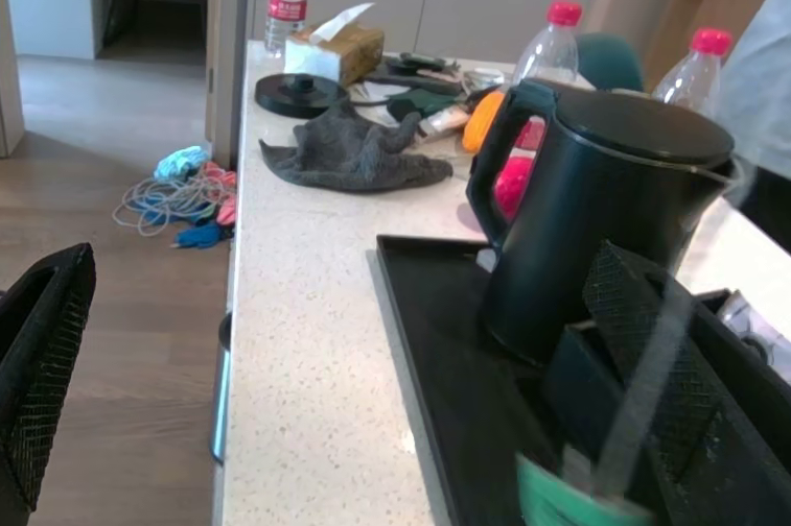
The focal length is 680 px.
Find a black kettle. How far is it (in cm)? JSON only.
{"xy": [598, 216], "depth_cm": 46.1}
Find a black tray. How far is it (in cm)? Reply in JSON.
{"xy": [447, 406], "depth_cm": 48.9}
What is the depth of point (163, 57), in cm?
378.0
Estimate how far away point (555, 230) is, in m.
0.48
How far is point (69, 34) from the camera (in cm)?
357.6
